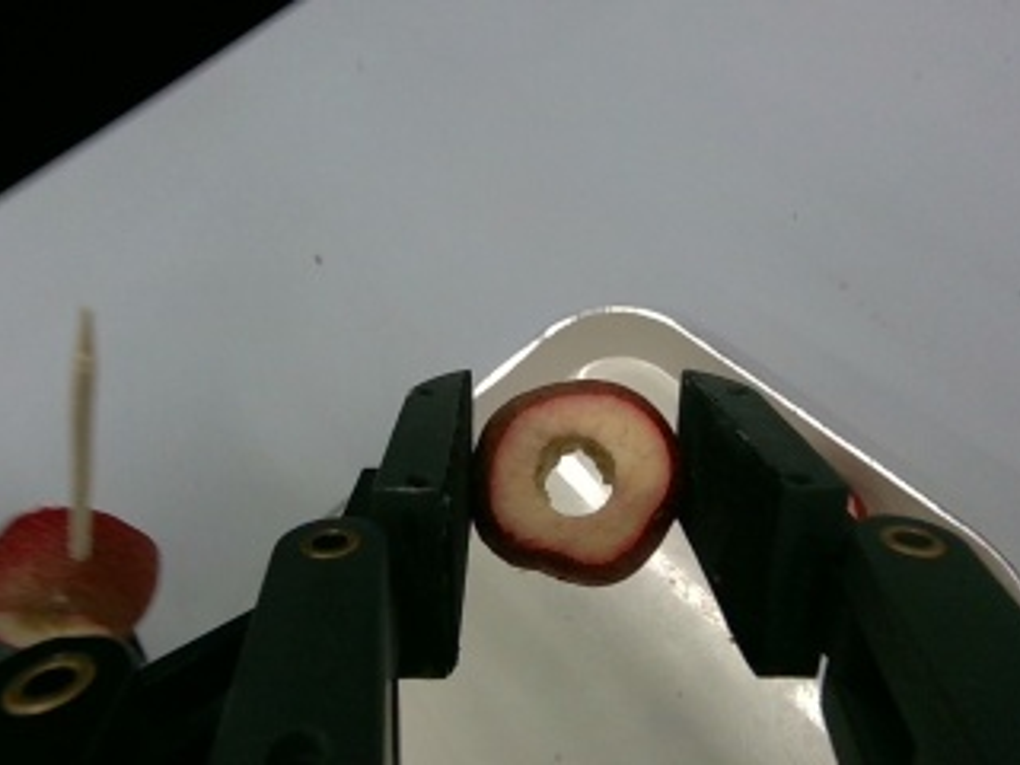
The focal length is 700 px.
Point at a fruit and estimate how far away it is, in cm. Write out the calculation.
Location: (588, 415)
Endpoints: (576, 380), (576, 581)
Span in pixels = 581 − 380 = 201 px
Physical span ≈ 2.3 cm
Depth = focal length × physical span ÷ span in pixels = 700 × 2.3 ÷ 201 = 8.0 cm
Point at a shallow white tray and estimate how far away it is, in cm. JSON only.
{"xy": [604, 677], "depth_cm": 17.6}
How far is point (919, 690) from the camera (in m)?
0.052
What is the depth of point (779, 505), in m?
0.069
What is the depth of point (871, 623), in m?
0.061
